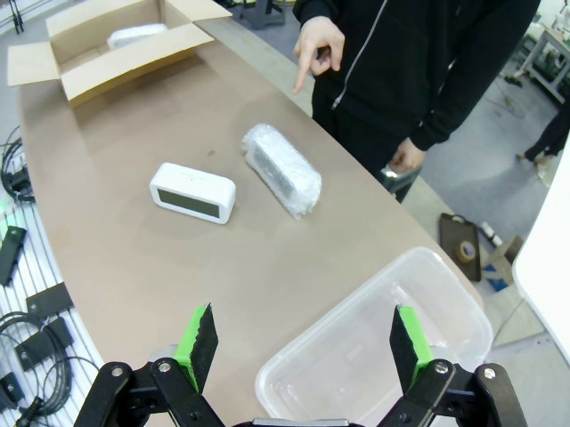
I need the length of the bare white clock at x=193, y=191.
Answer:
Around 140 millimetres, longest side.
